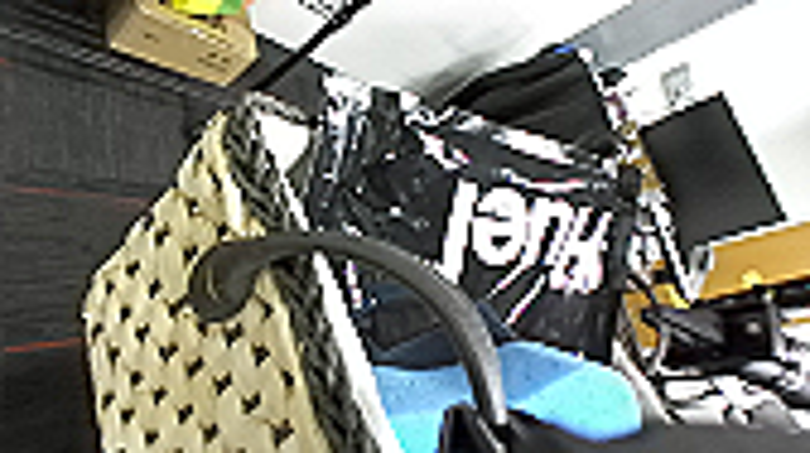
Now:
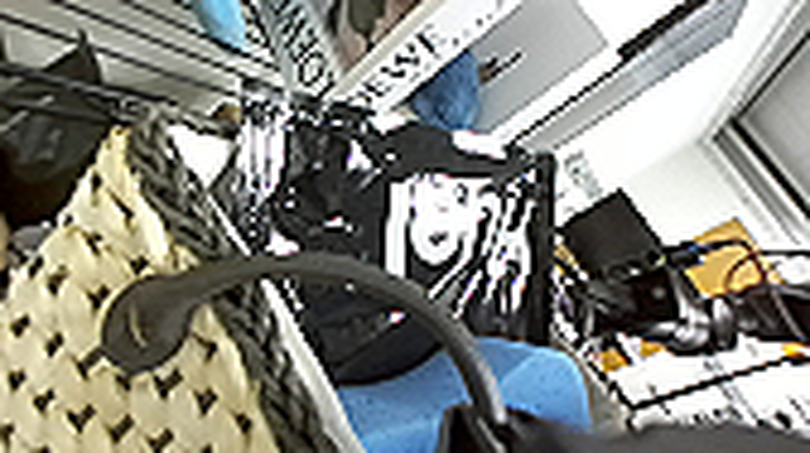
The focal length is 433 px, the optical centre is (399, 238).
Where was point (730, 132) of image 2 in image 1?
out of view
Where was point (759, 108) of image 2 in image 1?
out of view
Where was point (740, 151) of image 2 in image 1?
out of view
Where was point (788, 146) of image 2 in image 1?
out of view
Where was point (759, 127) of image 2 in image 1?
out of view
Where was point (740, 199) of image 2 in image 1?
out of view
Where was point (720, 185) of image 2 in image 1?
out of view
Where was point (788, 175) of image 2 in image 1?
out of view
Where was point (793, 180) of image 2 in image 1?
out of view
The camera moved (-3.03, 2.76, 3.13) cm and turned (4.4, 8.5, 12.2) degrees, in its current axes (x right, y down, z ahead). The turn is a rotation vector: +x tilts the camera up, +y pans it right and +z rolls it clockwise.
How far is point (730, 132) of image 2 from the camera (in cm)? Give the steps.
In image 1: out of view, so can't triangulate
Depth by eye ≈ 343.7 cm
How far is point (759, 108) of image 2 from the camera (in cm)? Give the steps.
In image 1: out of view, so can't triangulate
Depth by eye ≈ 317.1 cm
